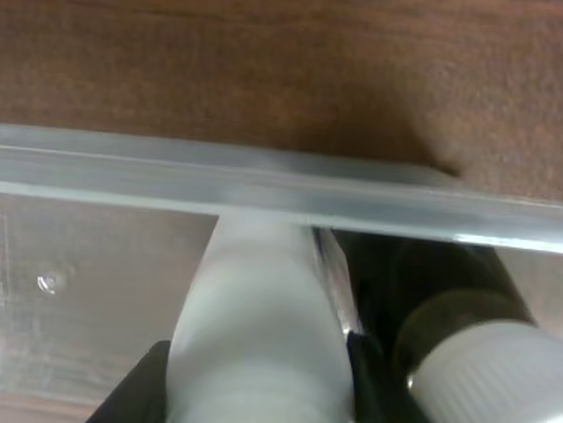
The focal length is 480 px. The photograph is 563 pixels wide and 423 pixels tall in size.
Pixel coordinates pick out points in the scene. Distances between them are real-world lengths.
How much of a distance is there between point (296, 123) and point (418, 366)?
0.105 m

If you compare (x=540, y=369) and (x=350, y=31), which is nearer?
(x=540, y=369)

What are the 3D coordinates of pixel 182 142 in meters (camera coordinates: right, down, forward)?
(-0.036, -0.025, 0.167)

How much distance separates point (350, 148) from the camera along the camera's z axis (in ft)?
0.551

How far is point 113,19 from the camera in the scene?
0.156 metres

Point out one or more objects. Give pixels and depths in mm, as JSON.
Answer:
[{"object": "white cap", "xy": [506, 369], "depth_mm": 68}, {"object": "white bottle", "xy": [258, 327], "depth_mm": 86}]

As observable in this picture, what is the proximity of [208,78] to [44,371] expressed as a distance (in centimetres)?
13.9

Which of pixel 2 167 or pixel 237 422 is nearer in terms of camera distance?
pixel 237 422

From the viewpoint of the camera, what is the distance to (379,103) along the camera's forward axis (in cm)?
16.4

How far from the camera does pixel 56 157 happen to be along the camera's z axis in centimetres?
16.8

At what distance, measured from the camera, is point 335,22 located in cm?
15.7

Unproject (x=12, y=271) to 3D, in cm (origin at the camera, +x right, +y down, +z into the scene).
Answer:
(-10.7, 2.4, 18.1)

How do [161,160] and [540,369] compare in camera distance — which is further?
[161,160]

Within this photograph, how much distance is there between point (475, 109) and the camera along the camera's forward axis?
6.48 inches

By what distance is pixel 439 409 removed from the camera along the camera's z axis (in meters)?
0.069

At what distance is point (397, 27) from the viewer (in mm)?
157
